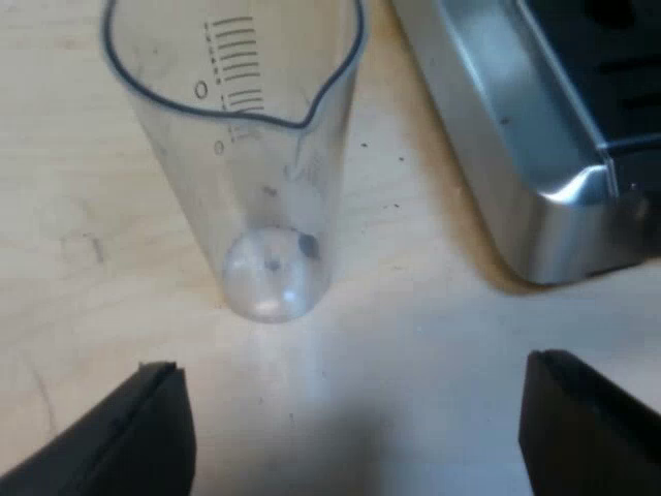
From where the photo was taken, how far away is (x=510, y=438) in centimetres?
20.5

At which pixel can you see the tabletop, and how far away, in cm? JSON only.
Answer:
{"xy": [413, 341], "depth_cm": 21.9}

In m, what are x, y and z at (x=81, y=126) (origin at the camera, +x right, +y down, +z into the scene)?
(-0.104, -0.056, 0.255)

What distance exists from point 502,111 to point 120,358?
15.0 cm

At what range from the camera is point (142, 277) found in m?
0.227

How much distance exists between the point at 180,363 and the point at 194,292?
0.085ft

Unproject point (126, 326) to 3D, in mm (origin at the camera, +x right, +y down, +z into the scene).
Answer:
(-74, 22, 218)

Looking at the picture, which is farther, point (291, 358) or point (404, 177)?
point (404, 177)

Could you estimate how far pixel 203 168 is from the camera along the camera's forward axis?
135 millimetres

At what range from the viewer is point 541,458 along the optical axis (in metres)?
0.111

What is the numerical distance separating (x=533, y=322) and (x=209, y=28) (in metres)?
0.146

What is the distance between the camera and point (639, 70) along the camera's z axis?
20.1 centimetres

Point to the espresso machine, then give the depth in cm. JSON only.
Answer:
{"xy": [515, 155], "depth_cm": 19.2}

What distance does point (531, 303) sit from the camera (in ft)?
0.744

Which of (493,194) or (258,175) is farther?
(493,194)

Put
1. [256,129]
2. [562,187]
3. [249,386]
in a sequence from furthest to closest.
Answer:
1. [249,386]
2. [562,187]
3. [256,129]

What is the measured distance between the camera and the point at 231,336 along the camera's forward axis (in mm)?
218

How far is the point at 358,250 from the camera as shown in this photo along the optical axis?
23.4 centimetres

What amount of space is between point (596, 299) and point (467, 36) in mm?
104
